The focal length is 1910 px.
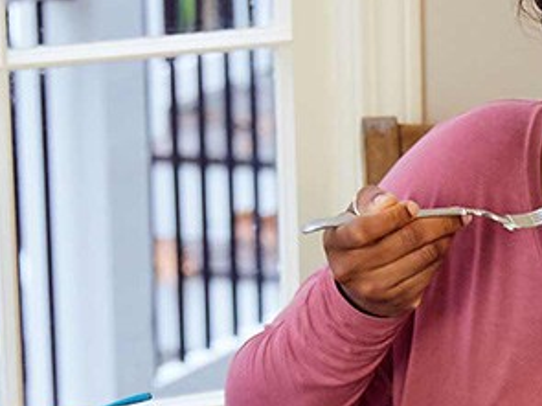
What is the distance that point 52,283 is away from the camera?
260 centimetres

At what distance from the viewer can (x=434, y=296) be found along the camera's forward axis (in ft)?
6.07

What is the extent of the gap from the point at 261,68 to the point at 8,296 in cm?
51

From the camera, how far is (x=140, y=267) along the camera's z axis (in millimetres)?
2691

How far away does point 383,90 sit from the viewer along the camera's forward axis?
2544 mm

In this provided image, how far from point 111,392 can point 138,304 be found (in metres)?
0.13

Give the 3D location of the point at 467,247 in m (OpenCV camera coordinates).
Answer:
(0.19, 0.04, 1.85)

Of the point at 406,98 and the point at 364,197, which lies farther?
the point at 406,98

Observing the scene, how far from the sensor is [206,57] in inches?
107

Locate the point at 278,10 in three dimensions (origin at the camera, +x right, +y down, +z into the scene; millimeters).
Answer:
(10, -260, 2584)

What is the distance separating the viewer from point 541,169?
1859 mm

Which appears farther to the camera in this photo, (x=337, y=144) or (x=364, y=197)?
(x=337, y=144)

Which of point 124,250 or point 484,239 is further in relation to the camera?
point 124,250

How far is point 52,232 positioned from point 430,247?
102cm

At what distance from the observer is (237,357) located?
6.18 ft

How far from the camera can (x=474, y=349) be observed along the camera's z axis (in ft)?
5.97

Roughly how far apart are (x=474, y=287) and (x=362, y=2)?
776 mm

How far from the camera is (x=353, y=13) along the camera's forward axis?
253cm

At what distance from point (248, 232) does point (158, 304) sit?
0.19m

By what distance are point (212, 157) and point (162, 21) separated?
42 centimetres

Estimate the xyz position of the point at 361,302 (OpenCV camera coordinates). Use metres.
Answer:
(0.08, 0.09, 1.70)
